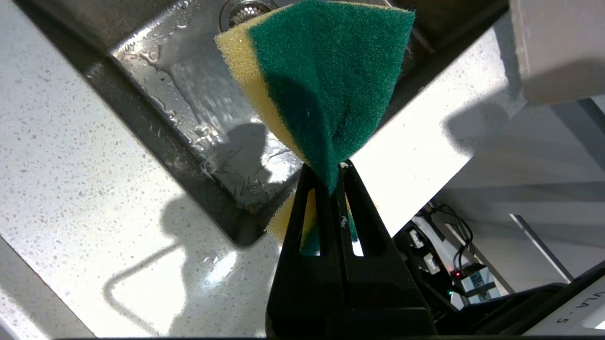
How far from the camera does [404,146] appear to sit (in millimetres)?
358

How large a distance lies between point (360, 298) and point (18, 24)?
428 mm

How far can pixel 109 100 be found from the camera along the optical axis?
0.332 meters

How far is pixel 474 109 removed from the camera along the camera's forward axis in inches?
14.66

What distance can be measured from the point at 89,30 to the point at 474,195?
3.249 ft

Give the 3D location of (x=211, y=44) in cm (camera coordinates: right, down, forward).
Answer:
(-16.8, -24.0, 56.2)

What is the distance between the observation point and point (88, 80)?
1.063ft

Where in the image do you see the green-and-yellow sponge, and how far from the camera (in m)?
[326,80], 0.086 m

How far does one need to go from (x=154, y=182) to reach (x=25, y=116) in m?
0.141

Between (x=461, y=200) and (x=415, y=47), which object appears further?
(x=461, y=200)

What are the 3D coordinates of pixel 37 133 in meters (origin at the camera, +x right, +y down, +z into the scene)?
(-0.266, -0.041, 0.305)

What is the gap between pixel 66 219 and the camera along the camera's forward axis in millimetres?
302

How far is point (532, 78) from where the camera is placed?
34.3 cm

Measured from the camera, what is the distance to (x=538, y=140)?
0.588 m

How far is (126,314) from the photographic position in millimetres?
304

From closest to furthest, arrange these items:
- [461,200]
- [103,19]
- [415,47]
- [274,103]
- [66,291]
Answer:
[274,103]
[66,291]
[103,19]
[415,47]
[461,200]

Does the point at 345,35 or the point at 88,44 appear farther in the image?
the point at 88,44

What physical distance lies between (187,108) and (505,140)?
2.151 feet
